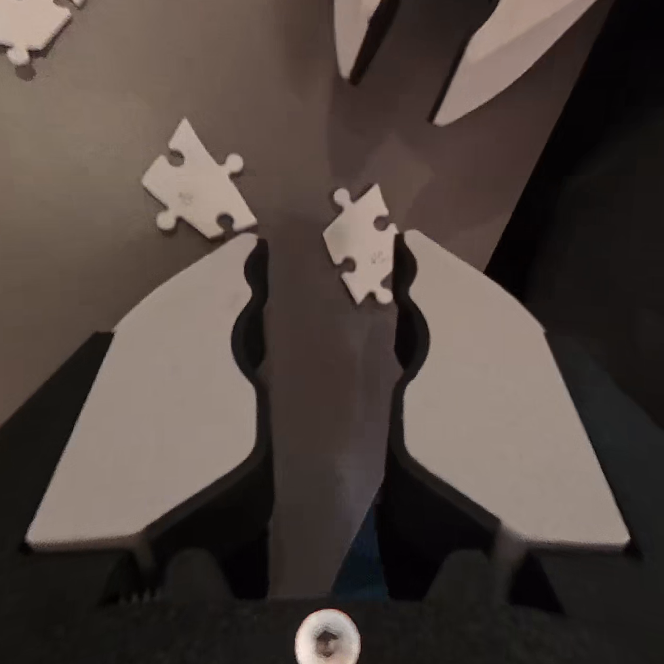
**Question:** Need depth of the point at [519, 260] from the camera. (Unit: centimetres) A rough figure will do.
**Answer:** 21 centimetres

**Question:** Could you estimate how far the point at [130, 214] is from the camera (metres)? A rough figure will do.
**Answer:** 0.16 metres

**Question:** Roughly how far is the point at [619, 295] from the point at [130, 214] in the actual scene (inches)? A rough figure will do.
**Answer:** 7 inches

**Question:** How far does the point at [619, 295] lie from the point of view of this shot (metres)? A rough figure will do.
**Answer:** 0.18 metres

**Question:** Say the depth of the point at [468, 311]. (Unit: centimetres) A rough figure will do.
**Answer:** 10 centimetres

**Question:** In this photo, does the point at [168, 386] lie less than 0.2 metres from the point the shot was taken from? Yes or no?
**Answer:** yes

